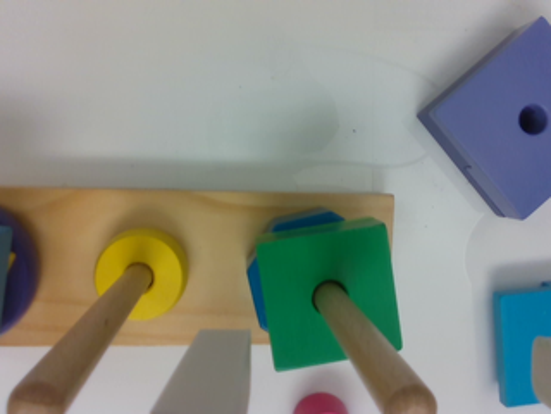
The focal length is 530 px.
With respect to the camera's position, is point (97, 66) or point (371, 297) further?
point (97, 66)

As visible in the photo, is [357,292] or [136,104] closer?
[357,292]

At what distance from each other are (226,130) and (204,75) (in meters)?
0.033

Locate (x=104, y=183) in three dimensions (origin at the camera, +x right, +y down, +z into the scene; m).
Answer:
(-0.097, -0.013, 0.301)

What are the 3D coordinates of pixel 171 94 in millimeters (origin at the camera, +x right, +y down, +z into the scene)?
(-59, -63, 300)

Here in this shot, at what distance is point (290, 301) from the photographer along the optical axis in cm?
23.2

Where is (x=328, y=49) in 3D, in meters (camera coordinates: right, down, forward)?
(0.030, -0.090, 0.304)

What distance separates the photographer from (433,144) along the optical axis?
314 mm

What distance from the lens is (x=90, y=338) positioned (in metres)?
0.163

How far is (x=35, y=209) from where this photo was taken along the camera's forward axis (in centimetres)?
28.2

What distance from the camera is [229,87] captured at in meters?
0.302

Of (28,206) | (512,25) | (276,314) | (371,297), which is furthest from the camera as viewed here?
(512,25)

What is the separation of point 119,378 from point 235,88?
180mm

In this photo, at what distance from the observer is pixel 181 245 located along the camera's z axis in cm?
29.0

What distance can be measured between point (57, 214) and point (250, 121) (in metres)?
0.117

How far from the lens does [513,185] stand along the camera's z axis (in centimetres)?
29.1

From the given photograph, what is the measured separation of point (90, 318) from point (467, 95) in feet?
0.720

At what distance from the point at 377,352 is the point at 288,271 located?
0.557 feet

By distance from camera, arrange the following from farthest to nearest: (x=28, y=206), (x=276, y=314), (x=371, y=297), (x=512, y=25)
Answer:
(x=512, y=25), (x=28, y=206), (x=276, y=314), (x=371, y=297)

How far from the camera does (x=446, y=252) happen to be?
320 millimetres

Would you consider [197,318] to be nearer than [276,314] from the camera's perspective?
No

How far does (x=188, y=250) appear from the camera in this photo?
0.291m

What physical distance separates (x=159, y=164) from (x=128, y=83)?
1.88 inches
